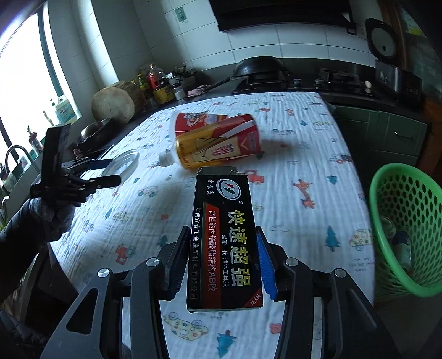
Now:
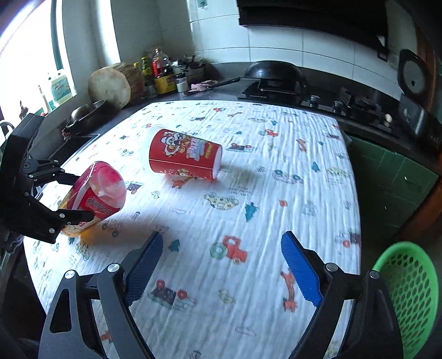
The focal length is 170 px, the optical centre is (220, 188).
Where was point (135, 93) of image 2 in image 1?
[138, 107]
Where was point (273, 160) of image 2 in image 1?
[269, 124]
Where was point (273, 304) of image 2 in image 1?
[295, 205]
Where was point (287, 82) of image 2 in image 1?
[271, 73]
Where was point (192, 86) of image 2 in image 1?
[189, 92]
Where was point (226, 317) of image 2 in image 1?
[260, 221]
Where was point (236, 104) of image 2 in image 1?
[231, 97]
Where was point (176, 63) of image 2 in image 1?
[170, 74]
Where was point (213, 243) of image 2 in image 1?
hidden
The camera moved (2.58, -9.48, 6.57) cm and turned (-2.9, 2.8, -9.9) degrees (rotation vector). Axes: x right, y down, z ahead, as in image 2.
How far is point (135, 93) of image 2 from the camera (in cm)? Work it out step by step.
In image 1: (138, 107)
Lens distortion: too large to triangulate
Depth by eye ≈ 73.4 cm
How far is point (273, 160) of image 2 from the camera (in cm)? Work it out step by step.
In image 1: (269, 124)
Lens distortion: too large to triangulate
Depth by eye ≈ 29.9 cm
